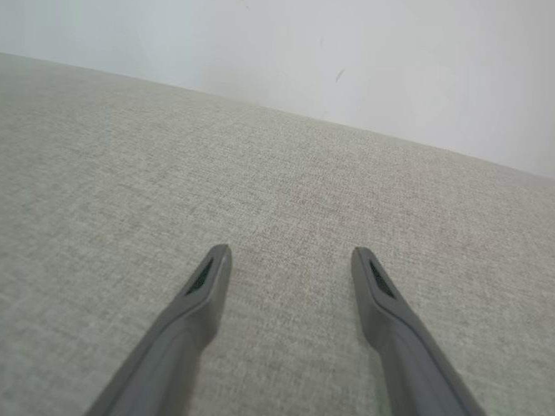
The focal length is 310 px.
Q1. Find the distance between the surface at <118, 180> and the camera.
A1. 14.5cm.

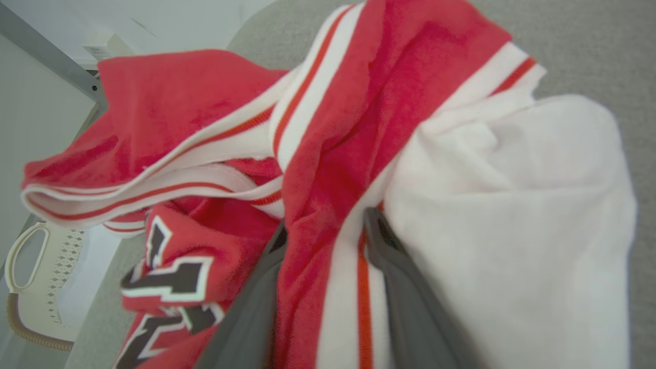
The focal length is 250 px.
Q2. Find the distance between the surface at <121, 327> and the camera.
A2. 11.6cm.

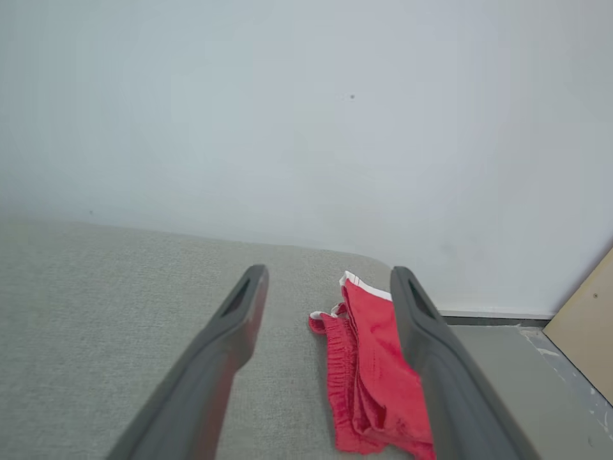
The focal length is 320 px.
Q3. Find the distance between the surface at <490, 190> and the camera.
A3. 65.8cm.

